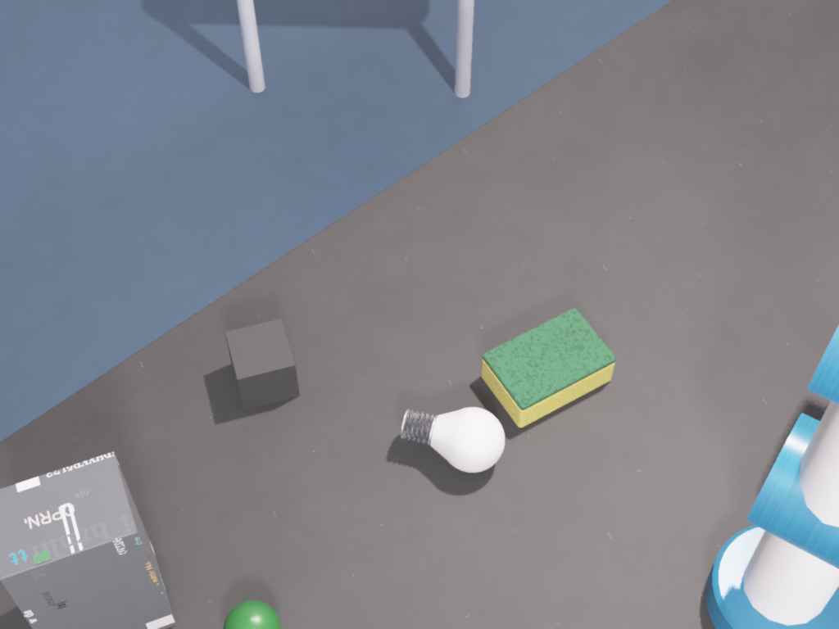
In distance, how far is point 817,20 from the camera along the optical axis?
1.357 meters

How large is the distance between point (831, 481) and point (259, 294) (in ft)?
1.853

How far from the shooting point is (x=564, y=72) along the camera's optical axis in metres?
1.313

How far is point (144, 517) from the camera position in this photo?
102.5 cm

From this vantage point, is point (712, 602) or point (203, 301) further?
point (203, 301)

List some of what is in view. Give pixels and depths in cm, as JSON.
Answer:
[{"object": "sponge", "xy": [547, 367], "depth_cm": 106.5}]

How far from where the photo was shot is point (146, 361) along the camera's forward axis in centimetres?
111.0

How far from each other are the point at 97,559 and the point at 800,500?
18.07 inches

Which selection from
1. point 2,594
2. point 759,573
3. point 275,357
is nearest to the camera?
point 759,573

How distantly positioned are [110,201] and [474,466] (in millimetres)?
1363

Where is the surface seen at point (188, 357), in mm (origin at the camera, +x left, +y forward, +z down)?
(202, 1113, 37)

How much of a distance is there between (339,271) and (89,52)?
4.745 ft

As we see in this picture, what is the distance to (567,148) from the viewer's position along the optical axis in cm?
125.3

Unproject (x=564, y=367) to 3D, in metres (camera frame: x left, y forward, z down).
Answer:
(-0.121, 1.065, 0.044)

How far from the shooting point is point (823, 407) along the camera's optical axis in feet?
3.557

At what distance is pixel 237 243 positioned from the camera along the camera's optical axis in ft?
7.080

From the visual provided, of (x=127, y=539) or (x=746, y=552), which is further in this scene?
(x=746, y=552)

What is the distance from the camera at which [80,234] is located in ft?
7.116
